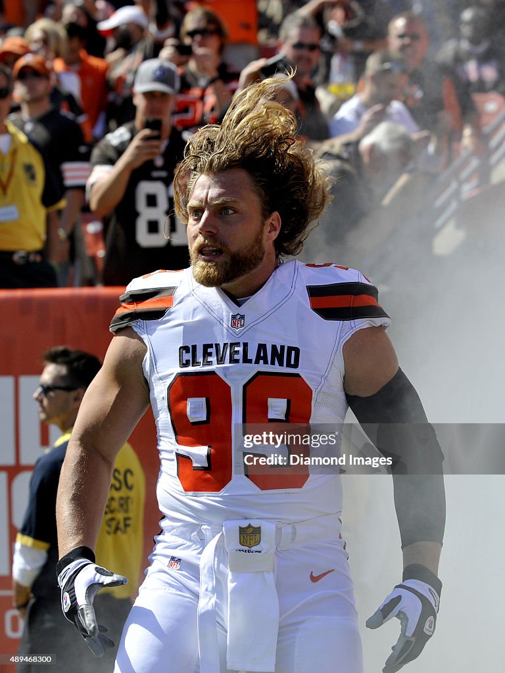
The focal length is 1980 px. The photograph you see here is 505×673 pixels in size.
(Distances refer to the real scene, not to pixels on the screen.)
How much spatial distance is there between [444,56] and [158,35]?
133 inches

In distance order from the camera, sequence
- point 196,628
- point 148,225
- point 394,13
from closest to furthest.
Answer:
point 196,628 → point 148,225 → point 394,13

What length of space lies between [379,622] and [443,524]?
0.49 metres

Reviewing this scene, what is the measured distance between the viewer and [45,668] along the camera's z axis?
793cm

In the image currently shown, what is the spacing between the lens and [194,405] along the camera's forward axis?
5230 millimetres

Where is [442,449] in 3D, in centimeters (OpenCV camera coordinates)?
(65, 39, 678)

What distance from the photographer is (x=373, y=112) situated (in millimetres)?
11609

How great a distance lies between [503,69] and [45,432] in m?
4.42

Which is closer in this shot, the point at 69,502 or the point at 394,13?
the point at 69,502

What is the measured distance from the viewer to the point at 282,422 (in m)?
5.18

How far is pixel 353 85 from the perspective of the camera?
13656 mm

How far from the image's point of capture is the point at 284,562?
16.5 feet

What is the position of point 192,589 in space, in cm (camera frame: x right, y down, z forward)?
(-15, 64, 504)

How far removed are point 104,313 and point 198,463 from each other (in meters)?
4.30

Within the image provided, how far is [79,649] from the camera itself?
8.03 metres

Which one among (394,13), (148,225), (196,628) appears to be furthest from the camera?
(394,13)

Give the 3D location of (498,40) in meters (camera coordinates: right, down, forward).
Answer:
(1.53, -1.85, 12.38)

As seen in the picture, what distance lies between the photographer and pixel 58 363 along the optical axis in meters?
8.63

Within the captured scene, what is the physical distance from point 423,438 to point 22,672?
3.15 metres

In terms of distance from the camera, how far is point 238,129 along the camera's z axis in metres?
5.59

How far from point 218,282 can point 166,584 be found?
821 mm

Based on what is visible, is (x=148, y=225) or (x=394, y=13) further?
(x=394, y=13)

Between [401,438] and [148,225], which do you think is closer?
[401,438]
